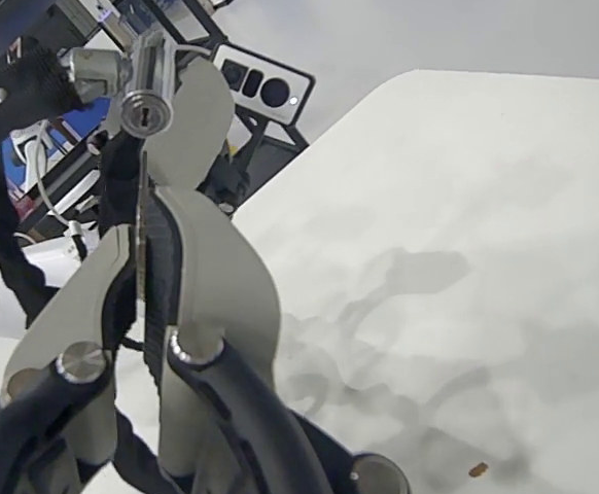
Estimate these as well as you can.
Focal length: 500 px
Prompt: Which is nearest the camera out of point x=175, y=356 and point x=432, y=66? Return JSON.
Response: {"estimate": "point x=175, y=356"}

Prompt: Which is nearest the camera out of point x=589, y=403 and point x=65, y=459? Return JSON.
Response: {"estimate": "point x=65, y=459"}

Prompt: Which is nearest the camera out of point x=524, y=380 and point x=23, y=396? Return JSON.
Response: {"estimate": "point x=23, y=396"}

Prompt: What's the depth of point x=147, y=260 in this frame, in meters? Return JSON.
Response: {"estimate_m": 0.118}

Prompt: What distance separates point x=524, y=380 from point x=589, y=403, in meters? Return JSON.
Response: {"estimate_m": 0.036}

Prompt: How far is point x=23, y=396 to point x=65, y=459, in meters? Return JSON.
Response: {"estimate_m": 0.013}

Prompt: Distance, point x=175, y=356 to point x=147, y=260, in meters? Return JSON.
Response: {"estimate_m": 0.040}

